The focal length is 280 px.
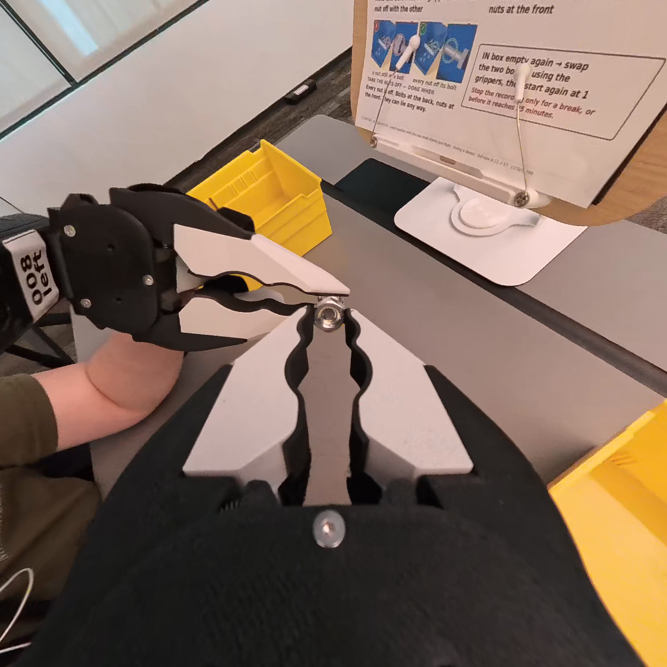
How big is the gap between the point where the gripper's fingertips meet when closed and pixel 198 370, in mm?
358

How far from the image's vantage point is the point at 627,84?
0.18 metres

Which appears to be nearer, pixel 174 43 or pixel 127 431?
pixel 127 431

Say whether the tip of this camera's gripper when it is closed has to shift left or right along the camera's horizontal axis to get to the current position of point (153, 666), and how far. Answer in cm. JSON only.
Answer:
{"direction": "left", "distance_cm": 2.2}

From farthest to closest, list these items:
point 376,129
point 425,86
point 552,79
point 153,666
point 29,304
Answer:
1. point 376,129
2. point 425,86
3. point 552,79
4. point 29,304
5. point 153,666

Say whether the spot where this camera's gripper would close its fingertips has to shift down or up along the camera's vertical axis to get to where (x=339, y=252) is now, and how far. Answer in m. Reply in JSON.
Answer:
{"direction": "up", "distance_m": 0.121}

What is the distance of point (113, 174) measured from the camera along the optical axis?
2192 mm

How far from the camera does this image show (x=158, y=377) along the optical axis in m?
0.36

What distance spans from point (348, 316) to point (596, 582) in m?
0.30

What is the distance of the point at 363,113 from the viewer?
0.34 meters

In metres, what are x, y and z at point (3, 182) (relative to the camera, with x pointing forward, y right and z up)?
(1.896, -2.235, 1.021)

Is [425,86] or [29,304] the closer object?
[29,304]

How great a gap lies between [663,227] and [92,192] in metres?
3.37

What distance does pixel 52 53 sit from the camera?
1.75 m

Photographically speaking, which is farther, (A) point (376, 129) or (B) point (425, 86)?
(A) point (376, 129)

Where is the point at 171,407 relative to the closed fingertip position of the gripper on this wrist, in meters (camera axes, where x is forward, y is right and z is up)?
(0.266, -0.241, -0.124)

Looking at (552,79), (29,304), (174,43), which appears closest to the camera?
(29,304)

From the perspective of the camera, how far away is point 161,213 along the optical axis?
0.14 meters

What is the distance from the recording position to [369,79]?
1.053ft

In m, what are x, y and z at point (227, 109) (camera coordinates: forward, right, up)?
(2.371, -0.902, 1.897)

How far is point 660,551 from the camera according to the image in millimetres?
214

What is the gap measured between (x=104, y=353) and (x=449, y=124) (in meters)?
0.45

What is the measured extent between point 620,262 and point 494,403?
22.7cm

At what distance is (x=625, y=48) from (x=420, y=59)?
0.534 ft

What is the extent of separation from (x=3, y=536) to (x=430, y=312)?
1.663 feet

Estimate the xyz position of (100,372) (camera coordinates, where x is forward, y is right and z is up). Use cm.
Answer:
(33.7, -28.0, -4.7)

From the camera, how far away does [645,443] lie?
0.679 ft
